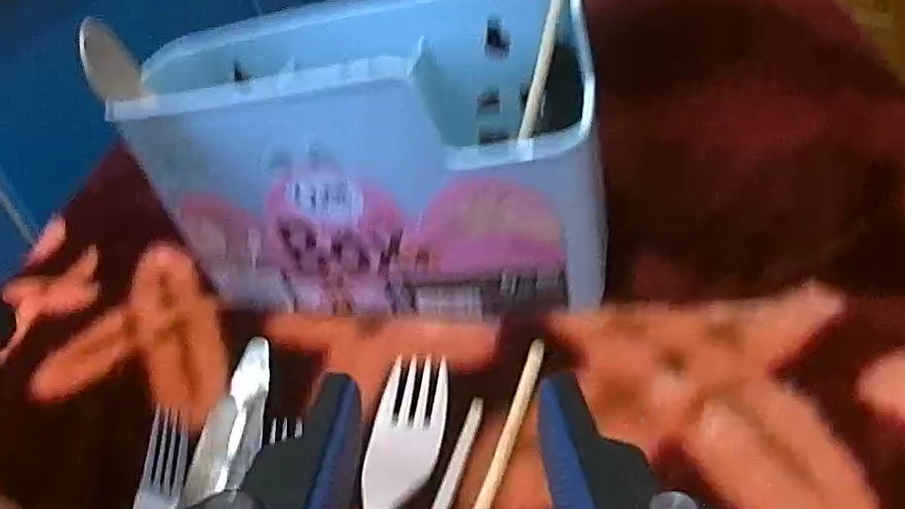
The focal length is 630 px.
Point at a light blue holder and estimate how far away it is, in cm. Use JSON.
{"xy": [382, 177], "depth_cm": 21.2}
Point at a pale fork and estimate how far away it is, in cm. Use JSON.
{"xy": [398, 443], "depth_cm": 20.8}
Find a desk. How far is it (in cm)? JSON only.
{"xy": [800, 157], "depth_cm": 26.1}
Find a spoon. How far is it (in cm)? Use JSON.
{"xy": [105, 55], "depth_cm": 22.3}
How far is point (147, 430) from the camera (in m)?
0.24
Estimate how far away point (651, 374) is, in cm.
20.4
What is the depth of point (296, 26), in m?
0.25
